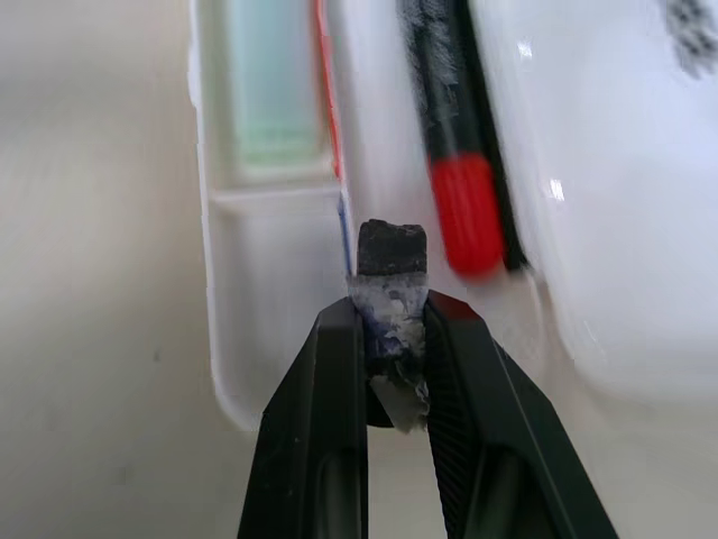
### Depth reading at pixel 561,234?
About 12.6 centimeters

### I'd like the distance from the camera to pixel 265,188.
About 13.2 centimeters

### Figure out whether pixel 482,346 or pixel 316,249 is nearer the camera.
Pixel 482,346

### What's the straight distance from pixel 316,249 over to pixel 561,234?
About 7.0 centimeters

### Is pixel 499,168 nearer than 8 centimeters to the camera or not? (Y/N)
N

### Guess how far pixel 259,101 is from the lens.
About 13.6 centimeters

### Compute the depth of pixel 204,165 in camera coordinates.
About 13.3 centimeters

